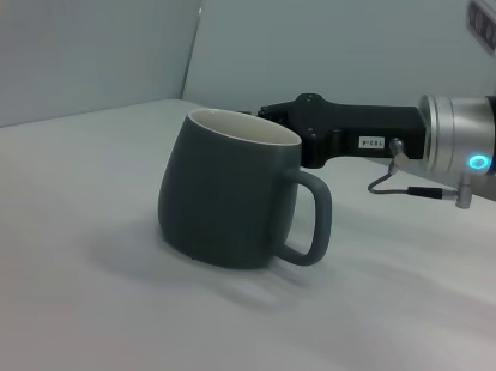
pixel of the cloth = No cloth visible
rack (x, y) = Can't see any rack
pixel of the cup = <228, 188>
